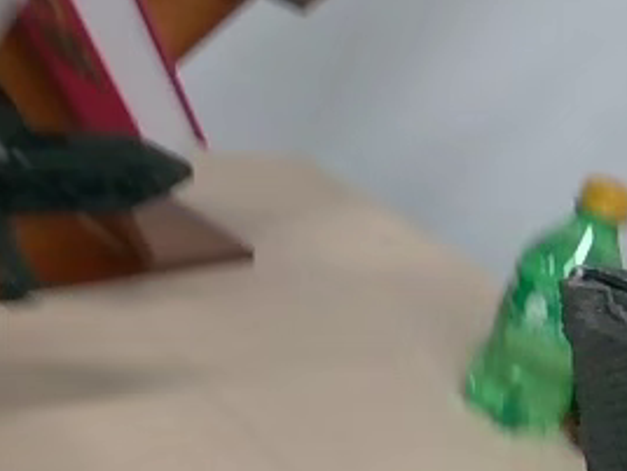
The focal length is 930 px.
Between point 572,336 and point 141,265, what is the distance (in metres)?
0.507

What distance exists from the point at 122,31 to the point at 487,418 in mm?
317

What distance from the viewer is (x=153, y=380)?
487mm

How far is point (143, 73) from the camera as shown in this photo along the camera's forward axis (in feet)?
1.431

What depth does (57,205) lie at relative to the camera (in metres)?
0.360

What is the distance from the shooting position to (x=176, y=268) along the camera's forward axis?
612 mm

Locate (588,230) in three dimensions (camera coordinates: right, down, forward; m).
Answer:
(0.151, -0.003, 0.549)

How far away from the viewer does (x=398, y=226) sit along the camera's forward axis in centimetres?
82.9

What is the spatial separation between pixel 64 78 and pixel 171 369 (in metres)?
0.167

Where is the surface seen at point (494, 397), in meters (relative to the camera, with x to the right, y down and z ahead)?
(0.104, 0.094, 0.568)

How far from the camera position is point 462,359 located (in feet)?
2.096

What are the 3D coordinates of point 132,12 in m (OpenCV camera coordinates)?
(-0.083, -0.102, 0.415)

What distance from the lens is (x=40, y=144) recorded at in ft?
1.158

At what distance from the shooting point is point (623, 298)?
95mm

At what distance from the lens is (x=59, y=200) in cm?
35.9
